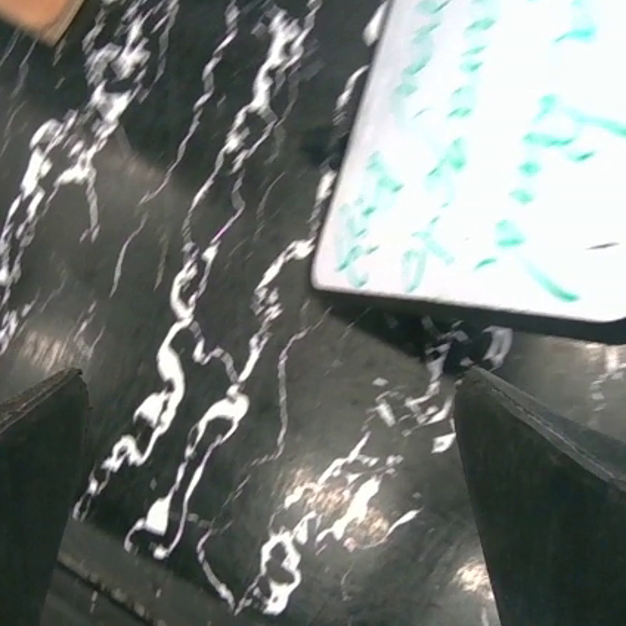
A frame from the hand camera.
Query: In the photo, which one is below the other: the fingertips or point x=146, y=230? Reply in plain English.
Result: The fingertips appear below point x=146, y=230 in the photo.
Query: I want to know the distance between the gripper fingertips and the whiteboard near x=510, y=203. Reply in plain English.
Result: That's about 12 centimetres.
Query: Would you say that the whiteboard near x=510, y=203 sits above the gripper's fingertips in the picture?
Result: Yes.
